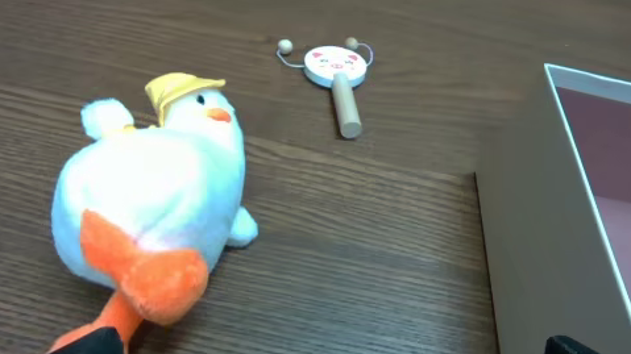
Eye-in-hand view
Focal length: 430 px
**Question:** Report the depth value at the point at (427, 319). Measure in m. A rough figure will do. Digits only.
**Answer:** 0.22

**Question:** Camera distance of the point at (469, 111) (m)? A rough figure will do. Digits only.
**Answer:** 0.35

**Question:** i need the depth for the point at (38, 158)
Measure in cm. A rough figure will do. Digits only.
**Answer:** 26

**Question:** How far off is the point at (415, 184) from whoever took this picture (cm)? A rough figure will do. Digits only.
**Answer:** 29

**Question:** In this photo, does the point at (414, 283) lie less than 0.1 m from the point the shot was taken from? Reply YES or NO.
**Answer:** NO

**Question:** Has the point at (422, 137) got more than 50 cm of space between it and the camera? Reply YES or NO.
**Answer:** NO

